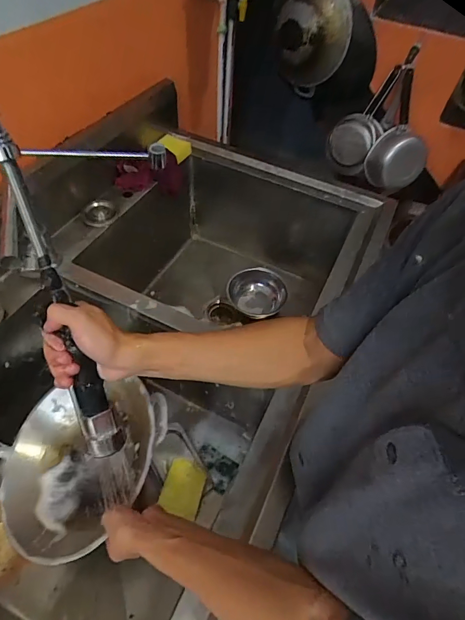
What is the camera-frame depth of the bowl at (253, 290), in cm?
113.4
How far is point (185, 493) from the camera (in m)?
0.795
